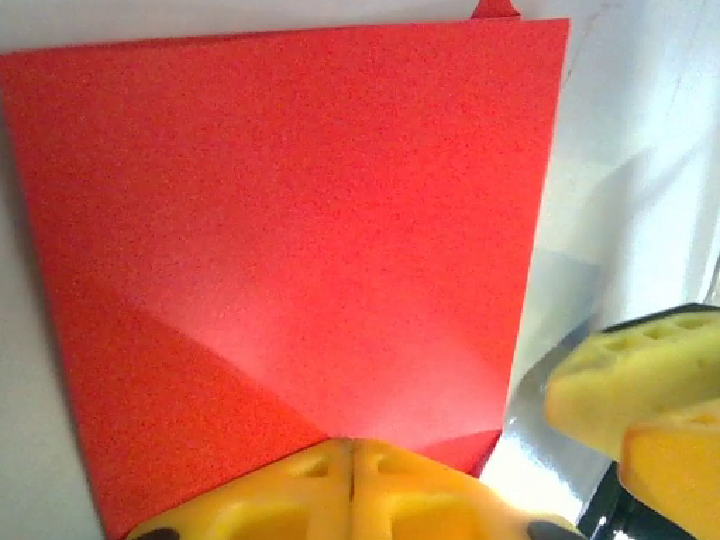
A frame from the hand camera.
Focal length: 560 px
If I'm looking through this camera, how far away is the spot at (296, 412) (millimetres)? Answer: 78 millimetres or so.
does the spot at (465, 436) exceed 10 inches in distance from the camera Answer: No
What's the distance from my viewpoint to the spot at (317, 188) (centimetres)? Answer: Around 6.7 centimetres.
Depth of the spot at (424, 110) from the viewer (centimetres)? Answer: It's about 7.8 centimetres away.
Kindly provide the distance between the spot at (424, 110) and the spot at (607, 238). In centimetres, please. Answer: Approximately 14.1 centimetres.
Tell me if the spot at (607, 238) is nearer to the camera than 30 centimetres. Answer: Yes
